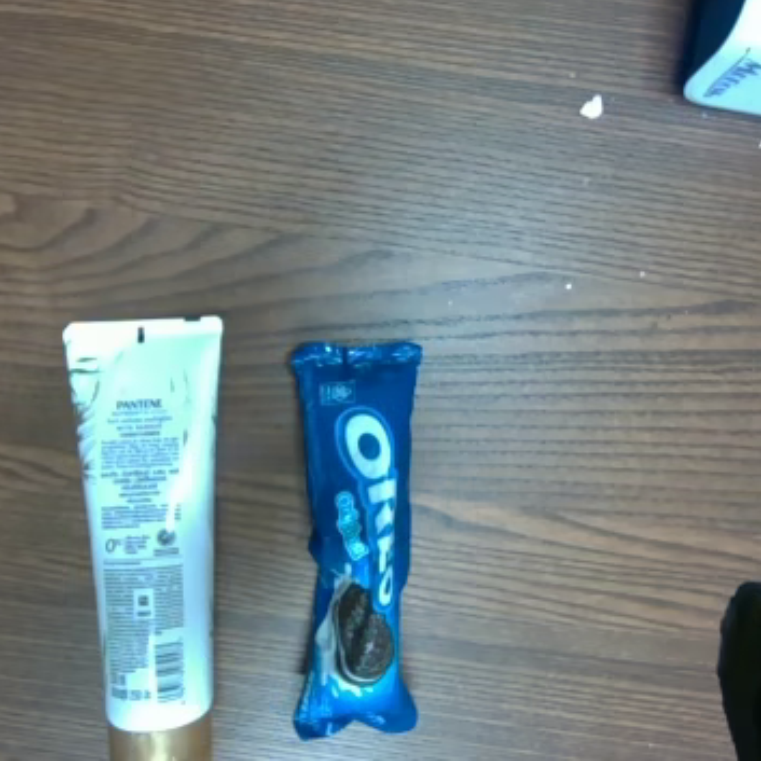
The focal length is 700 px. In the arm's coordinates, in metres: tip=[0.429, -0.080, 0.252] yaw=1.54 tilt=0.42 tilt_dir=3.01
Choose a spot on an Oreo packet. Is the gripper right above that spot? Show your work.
Oreo packet: at (354, 382)
Spot straight below the gripper: (317, 431)
Error right in the picture ≈ 0.017 m
Error up in the picture ≈ 0.023 m
Picture right, in the arm's axes = (cos(yaw), sin(yaw)) = (cos(1.54), sin(1.54)) = (0.031, 1.000)
Picture up, in the arm's axes = (-sin(yaw), cos(yaw)) = (-1.000, 0.031)
Move = error right * picture right + error up * picture up = 0.017 * (0.031, 1.000) + 0.023 * (-1.000, 0.031) = (-0.022, 0.018) m
Goal = tip + move = (0.429, -0.080) + (-0.022, 0.018) = (0.407, -0.062) m
Length of the move = sqrt((-0.022)^2 + 0.018^2) = 0.028 m
Lined up (within 0.02 m)? 0.028 >= 0.02, so no
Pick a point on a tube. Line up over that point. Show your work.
Tube: at (145, 363)
Spot straight below the gripper: (317, 431)
Error right in the picture ≈ -0.083 m
Error up in the picture ≈ 0.030 m
Picture right, in the arm's axes = (cos(yaw), sin(yaw)) = (cos(1.54), sin(1.54)) = (0.031, 1.000)
Picture up, in the arm's axes = (-sin(yaw), cos(yaw)) = (-1.000, 0.031)
Move = error right * picture right + error up * picture up = -0.083 * (0.031, 1.000) + 0.030 * (-1.000, 0.031) = (-0.033, -0.082) m
Goal = tip + move = (0.429, -0.080) + (-0.033, -0.082) = (0.396, -0.162) m
Length of the move = sqrt((-0.033)^2 + (-0.082)^2) = 0.088 m
Lined up already (within 0.02 m)? 0.088 >= 0.02, so no
